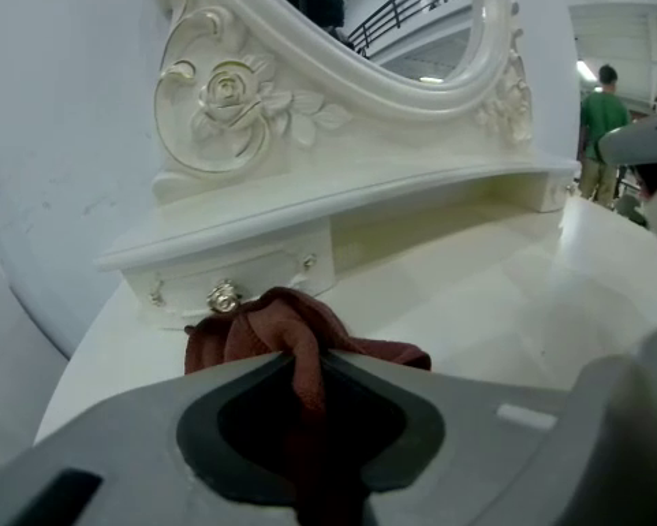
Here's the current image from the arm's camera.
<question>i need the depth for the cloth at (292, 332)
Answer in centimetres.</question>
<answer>About 10.8 centimetres</answer>
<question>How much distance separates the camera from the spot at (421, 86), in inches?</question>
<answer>About 8.1 inches</answer>
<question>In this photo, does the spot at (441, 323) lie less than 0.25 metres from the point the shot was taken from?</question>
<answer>Yes</answer>
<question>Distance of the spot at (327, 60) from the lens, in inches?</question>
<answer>About 6.4 inches</answer>
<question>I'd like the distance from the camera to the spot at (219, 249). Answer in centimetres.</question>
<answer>About 12.2 centimetres</answer>
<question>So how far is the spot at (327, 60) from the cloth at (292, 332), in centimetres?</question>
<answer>About 25.6 centimetres</answer>
